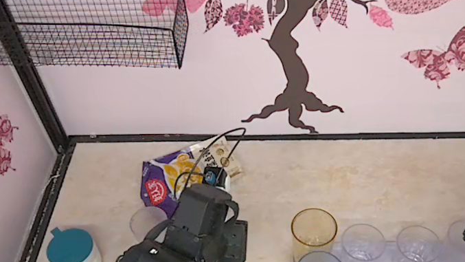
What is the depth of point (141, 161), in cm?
117.0
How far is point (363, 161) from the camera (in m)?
1.194
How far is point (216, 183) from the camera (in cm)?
73.2
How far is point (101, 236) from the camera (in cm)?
106.3
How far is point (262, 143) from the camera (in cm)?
123.5
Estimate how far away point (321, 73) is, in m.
1.162
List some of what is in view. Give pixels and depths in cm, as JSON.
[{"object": "yellow tall glass", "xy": [316, 230], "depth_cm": 90.5}]
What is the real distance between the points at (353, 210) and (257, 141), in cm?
30.8
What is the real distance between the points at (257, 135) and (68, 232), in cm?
50.7
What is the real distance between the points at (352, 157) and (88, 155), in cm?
64.3
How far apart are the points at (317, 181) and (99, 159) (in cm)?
52.5
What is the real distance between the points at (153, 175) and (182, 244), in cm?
56.0
